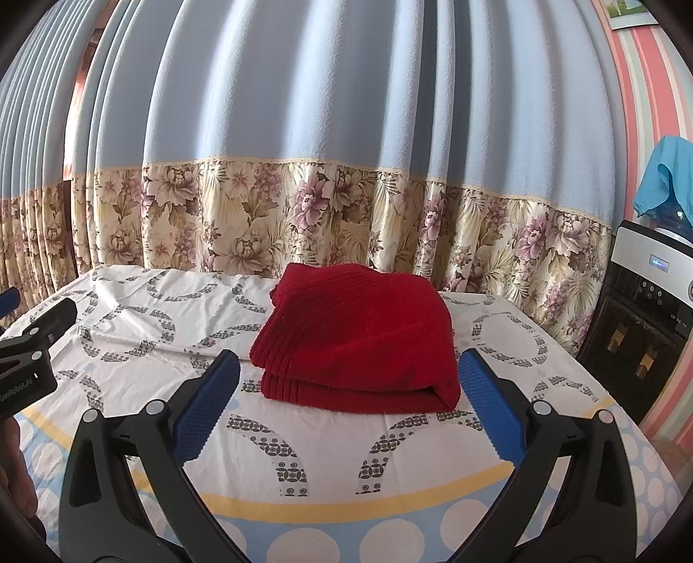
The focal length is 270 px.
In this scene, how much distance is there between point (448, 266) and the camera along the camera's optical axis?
0.693 m

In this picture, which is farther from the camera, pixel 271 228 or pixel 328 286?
pixel 271 228

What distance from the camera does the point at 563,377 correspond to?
0.288 m

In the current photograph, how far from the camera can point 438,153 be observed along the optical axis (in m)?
0.569

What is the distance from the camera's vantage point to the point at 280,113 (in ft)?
1.896

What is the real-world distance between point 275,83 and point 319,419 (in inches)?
28.15

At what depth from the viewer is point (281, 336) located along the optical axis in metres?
0.238

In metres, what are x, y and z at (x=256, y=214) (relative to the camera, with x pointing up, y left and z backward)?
(0.166, 0.241, -0.669)

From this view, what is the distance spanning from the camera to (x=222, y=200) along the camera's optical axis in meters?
0.580

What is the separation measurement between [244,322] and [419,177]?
0.518 metres

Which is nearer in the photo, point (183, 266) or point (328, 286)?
point (328, 286)

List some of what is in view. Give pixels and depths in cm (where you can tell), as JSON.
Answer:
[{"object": "black-and-silver water dispenser", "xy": [646, 312]}, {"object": "red knitted garment", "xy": [360, 342], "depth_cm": 24.3}, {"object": "desk", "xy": [329, 459], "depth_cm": 18.8}, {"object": "turquoise cloth", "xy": [663, 178]}]

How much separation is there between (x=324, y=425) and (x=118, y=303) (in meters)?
0.406

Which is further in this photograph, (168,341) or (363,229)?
(363,229)

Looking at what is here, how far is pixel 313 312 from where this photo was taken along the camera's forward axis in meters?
0.267

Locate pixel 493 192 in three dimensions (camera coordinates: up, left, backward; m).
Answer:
(0.231, -0.404, -0.628)

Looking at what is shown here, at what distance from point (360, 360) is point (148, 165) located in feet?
2.456

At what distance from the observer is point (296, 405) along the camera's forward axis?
0.798 feet
